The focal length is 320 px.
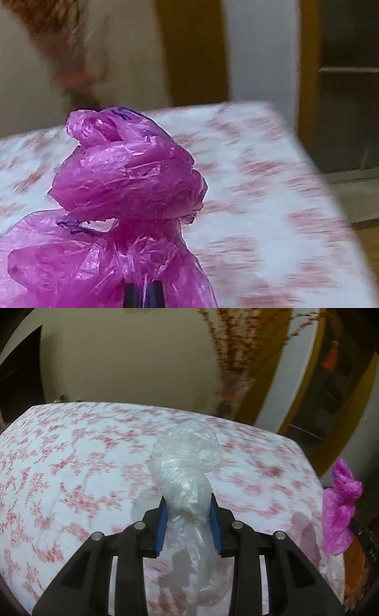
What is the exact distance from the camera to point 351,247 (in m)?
0.232

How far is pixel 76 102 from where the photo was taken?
0.521 m

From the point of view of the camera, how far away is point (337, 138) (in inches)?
53.02

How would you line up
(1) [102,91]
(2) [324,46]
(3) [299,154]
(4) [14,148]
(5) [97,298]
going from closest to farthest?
(5) [97,298] < (3) [299,154] < (4) [14,148] < (1) [102,91] < (2) [324,46]

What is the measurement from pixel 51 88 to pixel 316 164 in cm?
113.9

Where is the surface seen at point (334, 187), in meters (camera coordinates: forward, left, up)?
(1.451, -0.703, -0.135)

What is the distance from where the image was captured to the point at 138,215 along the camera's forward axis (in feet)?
0.409

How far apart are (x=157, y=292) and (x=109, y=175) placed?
0.047 m

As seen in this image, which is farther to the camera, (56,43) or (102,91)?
(102,91)

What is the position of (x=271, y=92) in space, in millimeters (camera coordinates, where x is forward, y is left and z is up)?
(887, -231, 177)

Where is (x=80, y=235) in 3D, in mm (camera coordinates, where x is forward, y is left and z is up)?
(133, 47, -35)

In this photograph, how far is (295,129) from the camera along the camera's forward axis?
3.102ft

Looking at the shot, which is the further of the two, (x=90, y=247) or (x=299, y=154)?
(x=299, y=154)

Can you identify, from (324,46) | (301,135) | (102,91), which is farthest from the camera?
(324,46)

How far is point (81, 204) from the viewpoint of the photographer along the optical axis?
121 mm

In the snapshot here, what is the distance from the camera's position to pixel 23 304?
111mm

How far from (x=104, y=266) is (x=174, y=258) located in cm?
2.9

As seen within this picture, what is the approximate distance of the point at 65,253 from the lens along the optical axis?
4.93 inches

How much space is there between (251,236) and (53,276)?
0.561 feet

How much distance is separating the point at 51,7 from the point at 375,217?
1.413 m

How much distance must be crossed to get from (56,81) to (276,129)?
0.348 metres

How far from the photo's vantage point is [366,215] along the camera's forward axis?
50.40 inches

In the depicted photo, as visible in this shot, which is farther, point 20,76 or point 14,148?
point 20,76
